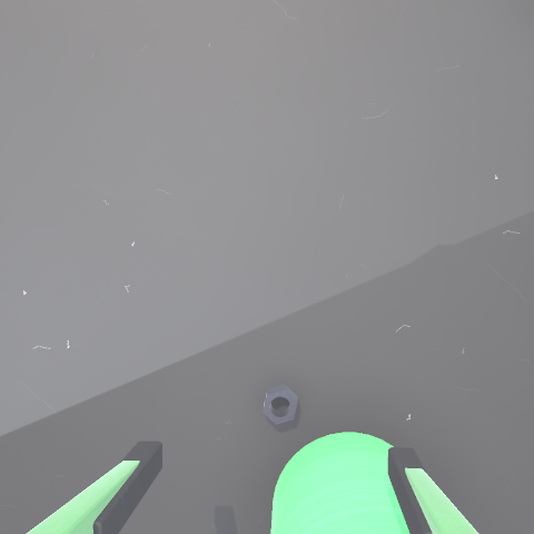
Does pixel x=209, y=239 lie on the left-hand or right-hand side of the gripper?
left
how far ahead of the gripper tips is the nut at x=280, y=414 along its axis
0.065 m
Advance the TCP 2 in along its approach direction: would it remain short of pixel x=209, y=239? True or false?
true
